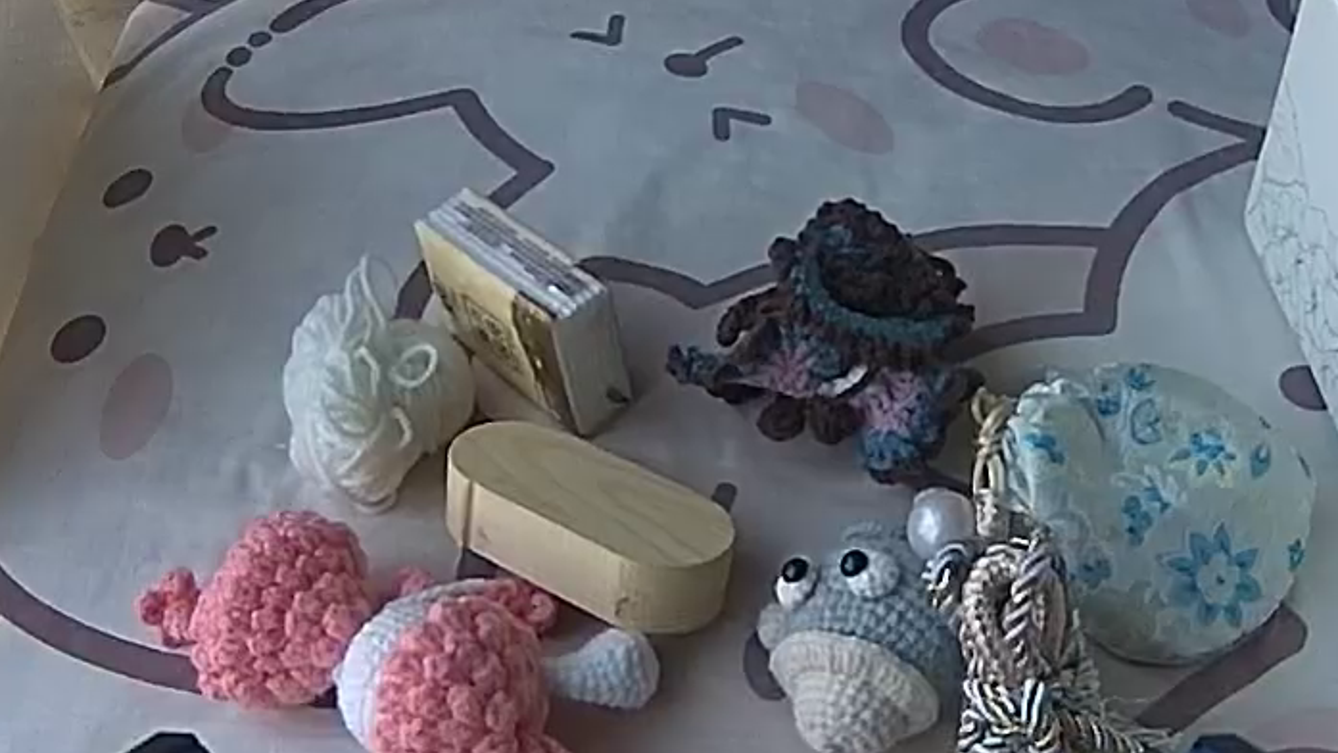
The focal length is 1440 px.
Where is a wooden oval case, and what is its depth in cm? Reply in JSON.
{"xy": [592, 517], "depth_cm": 39.8}
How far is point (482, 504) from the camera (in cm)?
40.8
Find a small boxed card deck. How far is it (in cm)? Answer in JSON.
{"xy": [521, 312], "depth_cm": 43.2}
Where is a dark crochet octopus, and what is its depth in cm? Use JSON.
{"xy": [841, 339], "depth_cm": 40.5}
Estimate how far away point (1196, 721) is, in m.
0.378
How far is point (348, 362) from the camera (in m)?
0.422
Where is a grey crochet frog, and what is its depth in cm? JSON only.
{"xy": [849, 642], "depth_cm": 35.3}
